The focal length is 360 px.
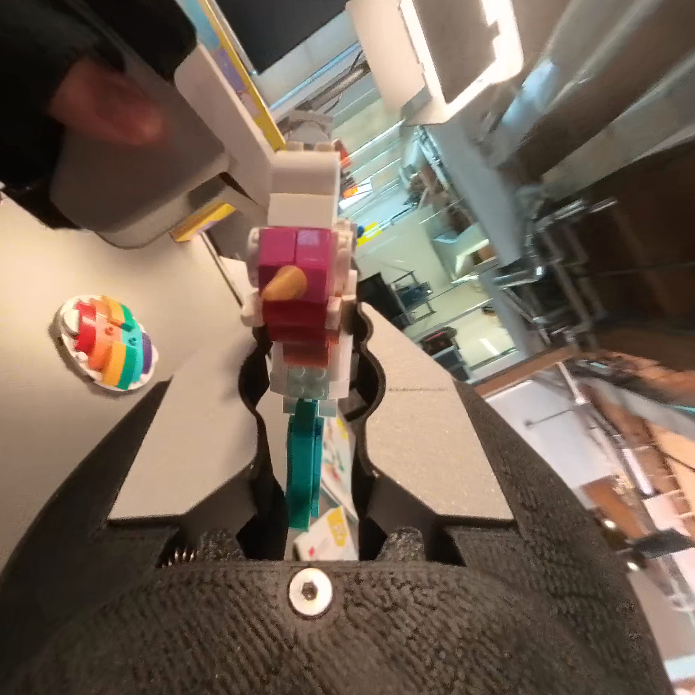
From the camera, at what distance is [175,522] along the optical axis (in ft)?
0.200

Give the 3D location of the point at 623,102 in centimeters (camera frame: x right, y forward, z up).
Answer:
(220.6, 313.1, 199.9)

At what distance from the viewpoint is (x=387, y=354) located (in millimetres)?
106

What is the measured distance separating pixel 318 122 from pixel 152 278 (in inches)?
8.68

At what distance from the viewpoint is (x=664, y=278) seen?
3.639m

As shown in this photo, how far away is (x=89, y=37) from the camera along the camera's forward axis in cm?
7.6

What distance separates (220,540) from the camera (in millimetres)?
58

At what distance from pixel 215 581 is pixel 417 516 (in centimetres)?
3.5

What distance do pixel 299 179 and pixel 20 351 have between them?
0.160 metres

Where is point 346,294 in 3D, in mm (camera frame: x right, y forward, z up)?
(-1, 127, 19)

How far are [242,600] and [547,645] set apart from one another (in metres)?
0.039

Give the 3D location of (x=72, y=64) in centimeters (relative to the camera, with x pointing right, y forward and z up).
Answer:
(-6.3, 7.6, 6.5)

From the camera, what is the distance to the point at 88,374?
180mm

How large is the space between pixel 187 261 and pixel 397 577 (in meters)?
0.365

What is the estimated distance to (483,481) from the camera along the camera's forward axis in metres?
0.073

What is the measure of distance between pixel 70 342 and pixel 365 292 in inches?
125.05

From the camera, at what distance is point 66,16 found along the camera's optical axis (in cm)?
7.5

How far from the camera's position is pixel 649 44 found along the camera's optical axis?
2732 mm
